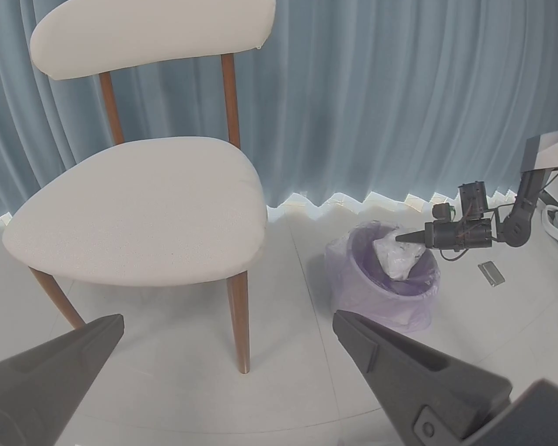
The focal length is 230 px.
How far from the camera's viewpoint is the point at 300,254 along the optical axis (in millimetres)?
814

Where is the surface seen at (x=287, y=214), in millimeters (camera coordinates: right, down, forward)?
(36, -36, 977)

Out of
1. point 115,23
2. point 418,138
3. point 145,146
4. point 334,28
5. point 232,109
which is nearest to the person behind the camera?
point 115,23

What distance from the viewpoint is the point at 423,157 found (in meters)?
0.982

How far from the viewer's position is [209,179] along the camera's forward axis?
309 mm

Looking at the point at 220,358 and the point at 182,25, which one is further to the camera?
the point at 220,358

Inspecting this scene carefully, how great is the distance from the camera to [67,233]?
20.2cm

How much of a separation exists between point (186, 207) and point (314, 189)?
74.2cm

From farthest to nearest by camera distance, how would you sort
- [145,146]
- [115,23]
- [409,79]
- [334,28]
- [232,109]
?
[409,79] → [334,28] → [232,109] → [145,146] → [115,23]

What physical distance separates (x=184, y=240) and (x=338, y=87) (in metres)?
0.693

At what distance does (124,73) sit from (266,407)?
99.6 cm

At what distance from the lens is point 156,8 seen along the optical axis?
9.53 inches

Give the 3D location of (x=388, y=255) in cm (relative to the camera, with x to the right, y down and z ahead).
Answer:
(25.0, 7.5, 51.0)

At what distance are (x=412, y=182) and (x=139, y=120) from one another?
1.157 metres

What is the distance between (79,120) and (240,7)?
65.2 centimetres

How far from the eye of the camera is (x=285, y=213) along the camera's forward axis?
3.216 feet

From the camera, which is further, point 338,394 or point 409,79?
point 409,79

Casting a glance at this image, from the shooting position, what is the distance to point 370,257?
0.605 m

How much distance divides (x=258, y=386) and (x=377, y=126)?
92.6cm

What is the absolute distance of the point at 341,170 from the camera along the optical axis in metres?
0.985

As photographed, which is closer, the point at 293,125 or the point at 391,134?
the point at 293,125

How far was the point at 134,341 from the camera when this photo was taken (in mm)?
494

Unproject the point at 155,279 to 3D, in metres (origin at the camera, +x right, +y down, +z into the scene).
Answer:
(-0.117, 0.057, 0.196)
